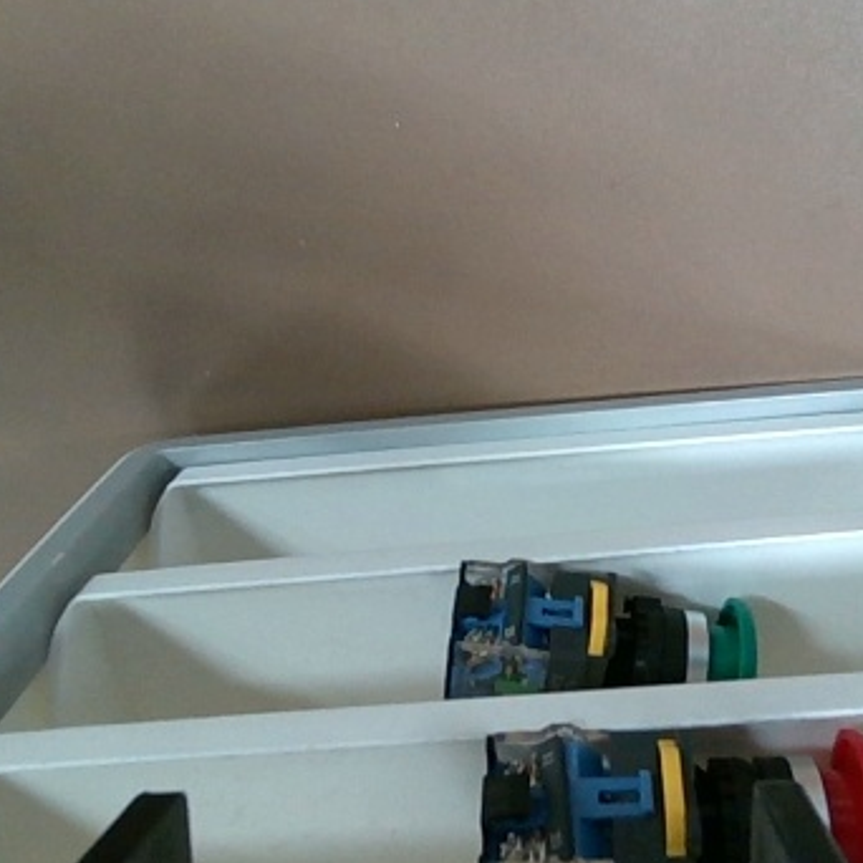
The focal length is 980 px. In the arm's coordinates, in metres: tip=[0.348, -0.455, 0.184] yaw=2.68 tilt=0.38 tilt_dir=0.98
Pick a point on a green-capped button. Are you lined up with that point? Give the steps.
Green-capped button: pixel (594, 634)
Going straight down, the gripper lands at: (476, 812)
Gap right in the picture ≈ 0.020 m
Gap up in the picture ≈ -0.020 m, ignoring height (the point only appears above the landing spot because of the viewpoint)
Picture right, in the arm's axes = (cos(yaw), sin(yaw)) = (cos(2.68), sin(2.68)) = (-0.895, 0.445)
Picture up, in the arm's axes = (-sin(yaw), cos(yaw)) = (-0.445, -0.895)
Move = gap right × picture right + gap up × picture up = 0.020 × (-0.895, 0.445) + (-0.020) × (-0.445, -0.895) = (-0.009, 0.027) m
New position = tip + move = (0.348, -0.455) + (-0.009, 0.027) = (0.339, -0.428) m
Length of the move = √((-0.009)² + 0.027²) = 0.028 m
Lined up (within 0.02 m)? 0.028 ≥ 0.02, so no
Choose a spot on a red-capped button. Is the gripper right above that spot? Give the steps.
Red-capped button: pixel (695, 839)
Going straight down, the gripper lands at: (476, 812)
Gap right in the picture ≈ 0.038 m
Gap up in the picture ≈ -0.013 m
Picture right, in the arm's axes = (cos(yaw), sin(yaw)) = (cos(2.68), sin(2.68)) = (-0.895, 0.445)
Picture up, in the arm's axes = (-sin(yaw), cos(yaw)) = (-0.445, -0.895)
Move = gap right × picture right + gap up × picture up = 0.038 × (-0.895, 0.445) + (-0.013) × (-0.445, -0.895) = (-0.028, 0.029) m
New position = tip + move = (0.348, -0.455) + (-0.028, 0.029) = (0.320, -0.426) m
Length of the move = √((-0.028)² + 0.029²) = 0.040 m
Lined up (within 0.02 m)? 0.040 ≥ 0.02, so no
